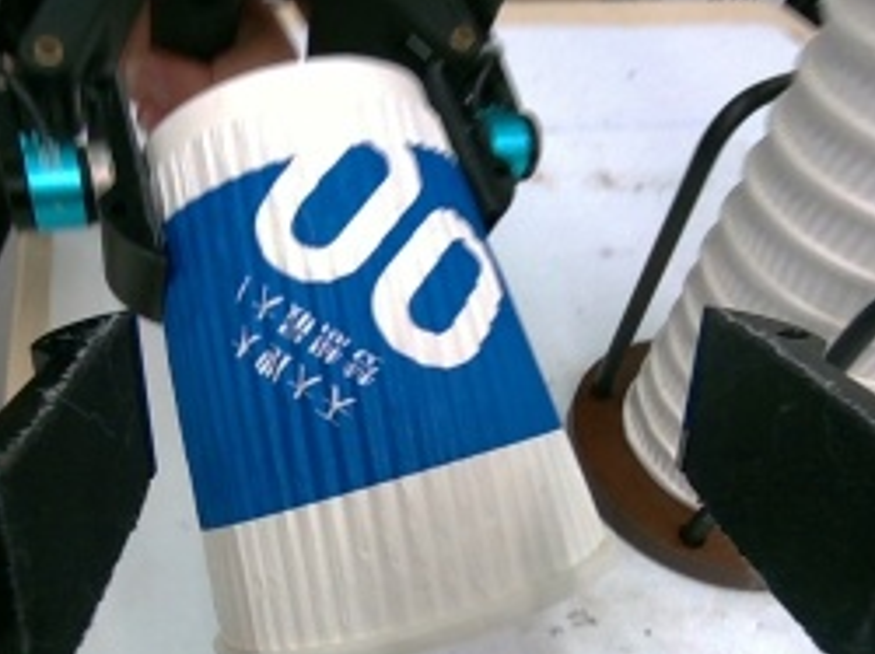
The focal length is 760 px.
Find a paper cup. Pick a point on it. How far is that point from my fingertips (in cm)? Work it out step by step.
Where the fingertips would meet: pixel (417, 442), depth ≈ 11.2 cm
Paper cup: pixel (397, 508), depth ≈ 10.7 cm
Ahead = object depth - fingertip depth = 10.7 - 11.2 = -0.5 cm
Right of the fingertips ≈ -0.3 cm
Down from the fingertips ≈ 0.9 cm
Straight-line distance = √(ahead² + right² + down²) = √((-0.5)² + (-0.3)² + 0.9²) = 1.1 cm
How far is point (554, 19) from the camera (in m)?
0.54
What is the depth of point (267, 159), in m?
0.12
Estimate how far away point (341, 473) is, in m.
0.11
